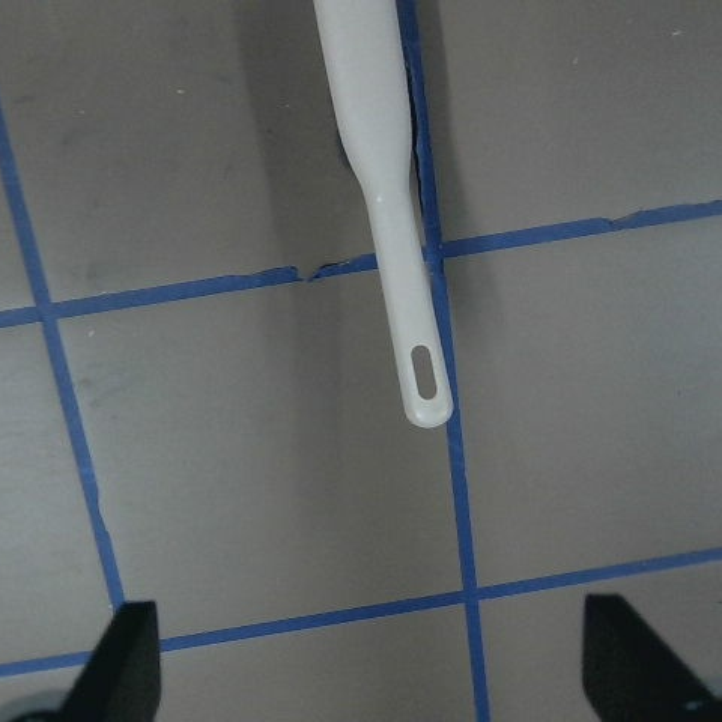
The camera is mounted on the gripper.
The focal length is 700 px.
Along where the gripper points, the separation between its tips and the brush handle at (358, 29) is 20.0cm.
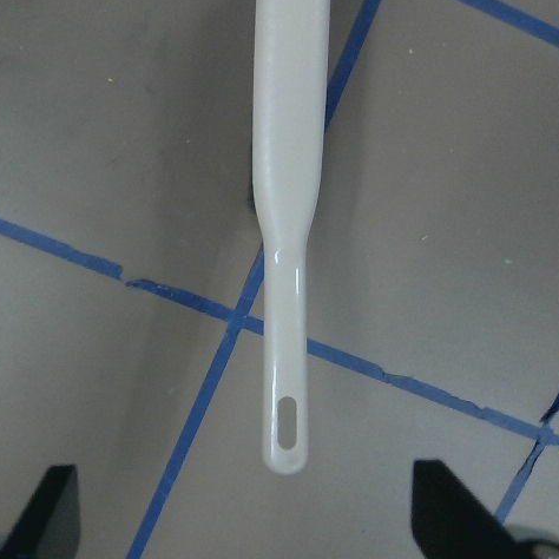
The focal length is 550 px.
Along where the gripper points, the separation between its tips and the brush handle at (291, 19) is 14.4cm.
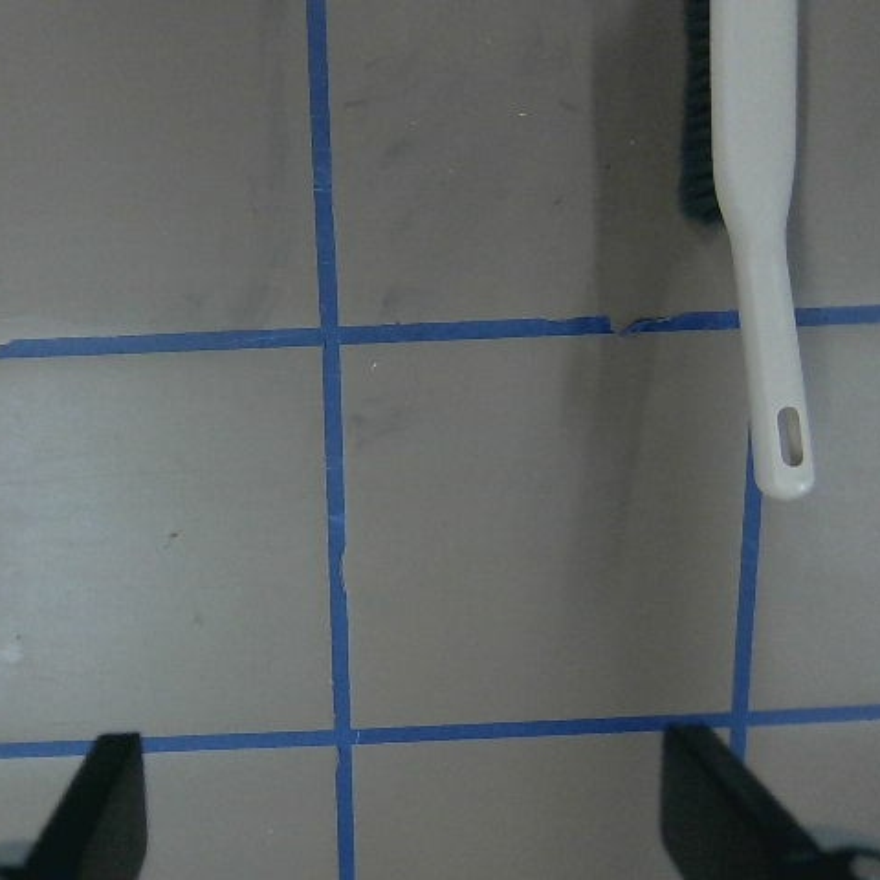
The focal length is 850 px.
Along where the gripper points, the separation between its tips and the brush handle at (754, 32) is 25.0cm.
